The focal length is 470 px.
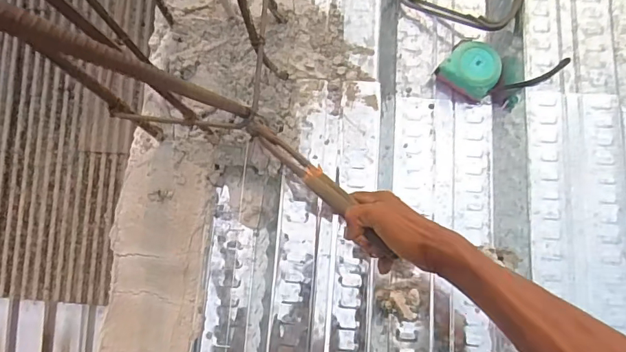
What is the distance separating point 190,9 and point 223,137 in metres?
0.23

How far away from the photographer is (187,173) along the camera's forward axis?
673mm

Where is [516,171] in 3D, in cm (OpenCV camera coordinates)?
(28.4, -0.6, 65.4)

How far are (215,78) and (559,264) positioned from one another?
1.760 feet

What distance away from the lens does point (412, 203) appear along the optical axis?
2.219ft

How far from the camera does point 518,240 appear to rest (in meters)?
0.63

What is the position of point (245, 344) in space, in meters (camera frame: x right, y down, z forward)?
(-0.093, 0.230, 0.642)

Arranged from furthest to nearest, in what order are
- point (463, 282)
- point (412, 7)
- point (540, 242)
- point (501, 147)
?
point (412, 7) > point (501, 147) > point (540, 242) > point (463, 282)

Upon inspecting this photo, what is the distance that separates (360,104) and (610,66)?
0.36m

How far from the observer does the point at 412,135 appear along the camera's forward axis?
70.0 cm

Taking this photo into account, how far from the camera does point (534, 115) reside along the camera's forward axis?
65.3cm

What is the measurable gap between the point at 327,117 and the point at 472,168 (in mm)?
227

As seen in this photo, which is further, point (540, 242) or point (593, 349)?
point (540, 242)

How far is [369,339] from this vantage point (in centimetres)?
59.5

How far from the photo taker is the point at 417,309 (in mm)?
638

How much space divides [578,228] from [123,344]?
2.045 feet

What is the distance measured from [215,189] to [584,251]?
503 millimetres

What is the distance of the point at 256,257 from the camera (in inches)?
26.29

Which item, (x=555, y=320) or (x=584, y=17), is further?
(x=584, y=17)

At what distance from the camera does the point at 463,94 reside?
71.6 cm

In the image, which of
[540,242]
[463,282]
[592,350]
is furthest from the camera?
[540,242]

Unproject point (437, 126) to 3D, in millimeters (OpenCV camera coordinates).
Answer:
(188, -74, 704)

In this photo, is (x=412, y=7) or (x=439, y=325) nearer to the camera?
(x=439, y=325)
